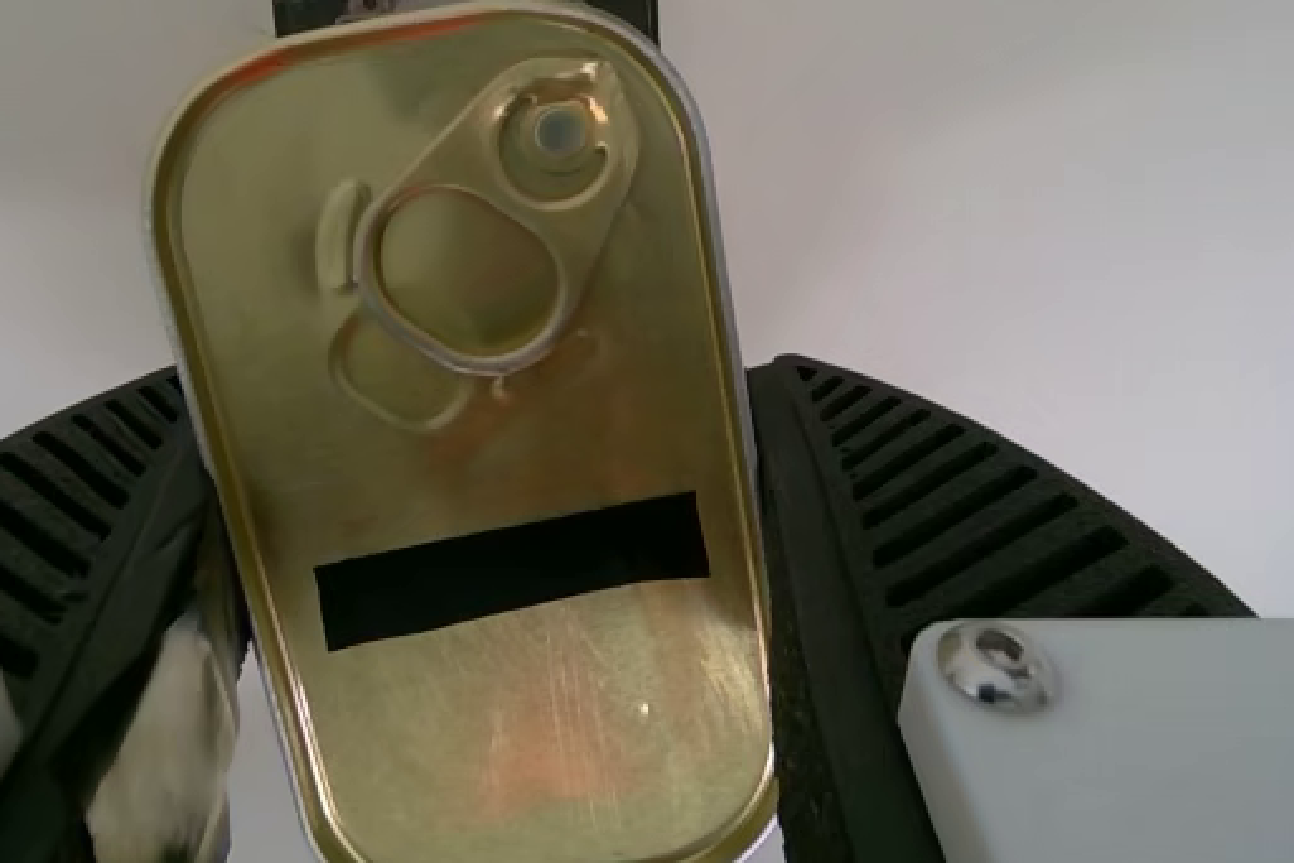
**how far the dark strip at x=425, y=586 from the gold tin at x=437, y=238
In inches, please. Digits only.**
1.4

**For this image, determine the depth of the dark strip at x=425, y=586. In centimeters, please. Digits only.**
10.3

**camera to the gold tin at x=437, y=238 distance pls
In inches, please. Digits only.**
3.9

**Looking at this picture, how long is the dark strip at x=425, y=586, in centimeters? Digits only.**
4.0

